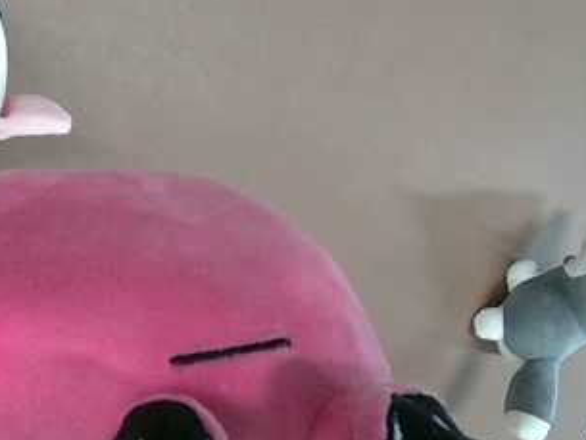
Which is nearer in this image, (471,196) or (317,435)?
(317,435)

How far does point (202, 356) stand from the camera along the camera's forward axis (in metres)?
0.171

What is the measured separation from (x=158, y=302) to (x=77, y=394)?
2.8cm

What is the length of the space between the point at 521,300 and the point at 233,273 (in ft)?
2.472

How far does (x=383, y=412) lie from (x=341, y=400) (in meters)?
0.013

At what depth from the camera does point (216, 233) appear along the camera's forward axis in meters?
0.191

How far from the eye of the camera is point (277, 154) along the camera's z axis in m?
0.655

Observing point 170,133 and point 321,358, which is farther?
point 170,133

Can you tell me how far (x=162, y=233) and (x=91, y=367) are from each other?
39mm

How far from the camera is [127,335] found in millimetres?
170

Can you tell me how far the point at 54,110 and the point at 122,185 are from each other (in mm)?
195

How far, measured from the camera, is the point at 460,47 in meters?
0.752

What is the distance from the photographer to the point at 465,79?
0.772 meters

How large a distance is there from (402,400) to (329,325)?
0.090 feet

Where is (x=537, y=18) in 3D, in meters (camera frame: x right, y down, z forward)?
(0.248, -0.206, 0.809)

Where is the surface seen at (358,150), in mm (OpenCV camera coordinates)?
(59, -63, 711)

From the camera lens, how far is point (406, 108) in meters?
0.733

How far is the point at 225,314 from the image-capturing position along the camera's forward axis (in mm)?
176

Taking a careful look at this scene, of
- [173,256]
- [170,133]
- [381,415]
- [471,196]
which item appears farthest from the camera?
[471,196]

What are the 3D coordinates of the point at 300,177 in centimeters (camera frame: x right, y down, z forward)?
(0.5, -3.7, 67.9)

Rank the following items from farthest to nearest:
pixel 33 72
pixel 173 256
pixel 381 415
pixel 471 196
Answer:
pixel 471 196 → pixel 33 72 → pixel 173 256 → pixel 381 415

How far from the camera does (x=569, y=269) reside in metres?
0.856

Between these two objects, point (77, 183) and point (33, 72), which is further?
point (33, 72)
